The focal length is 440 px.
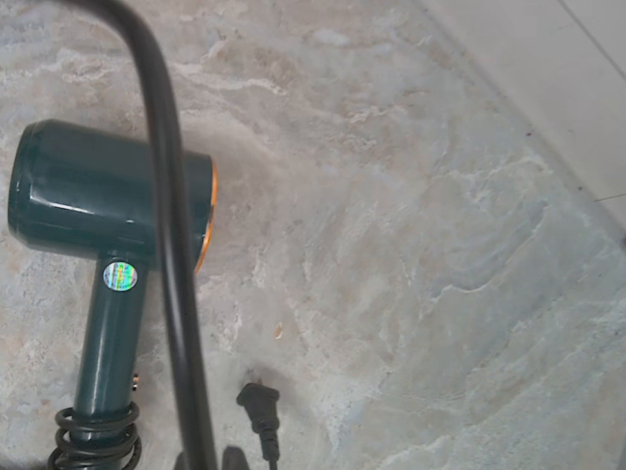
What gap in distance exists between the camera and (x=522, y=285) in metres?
0.465

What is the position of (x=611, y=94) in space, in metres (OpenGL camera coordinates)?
(0.256, 0.118, -0.463)

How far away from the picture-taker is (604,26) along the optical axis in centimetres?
42.2

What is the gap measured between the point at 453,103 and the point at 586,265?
20.3 cm

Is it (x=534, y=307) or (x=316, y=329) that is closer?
(x=316, y=329)

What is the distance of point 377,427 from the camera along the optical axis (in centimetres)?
36.9

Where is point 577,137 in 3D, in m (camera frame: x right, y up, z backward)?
(0.252, 0.092, -0.509)

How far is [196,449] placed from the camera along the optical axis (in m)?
0.077

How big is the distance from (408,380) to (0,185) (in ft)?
1.121

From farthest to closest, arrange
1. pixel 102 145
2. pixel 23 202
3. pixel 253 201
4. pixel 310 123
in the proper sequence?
pixel 310 123, pixel 253 201, pixel 102 145, pixel 23 202

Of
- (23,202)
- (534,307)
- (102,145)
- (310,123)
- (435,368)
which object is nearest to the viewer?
(23,202)

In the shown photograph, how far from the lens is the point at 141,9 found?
1.020 feet

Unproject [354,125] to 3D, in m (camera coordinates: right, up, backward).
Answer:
(0.031, 0.089, -0.396)

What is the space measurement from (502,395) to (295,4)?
365mm

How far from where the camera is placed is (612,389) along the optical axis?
19.74 inches

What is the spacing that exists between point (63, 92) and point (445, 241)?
341mm

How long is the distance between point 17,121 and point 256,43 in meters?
0.197

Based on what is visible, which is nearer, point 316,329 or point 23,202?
point 23,202

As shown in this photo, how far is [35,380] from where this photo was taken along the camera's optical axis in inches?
9.77

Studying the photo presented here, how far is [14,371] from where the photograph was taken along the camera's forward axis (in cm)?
24.3

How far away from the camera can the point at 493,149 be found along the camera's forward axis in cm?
47.1

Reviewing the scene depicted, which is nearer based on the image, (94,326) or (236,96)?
(94,326)

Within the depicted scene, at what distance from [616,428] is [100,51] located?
562 millimetres
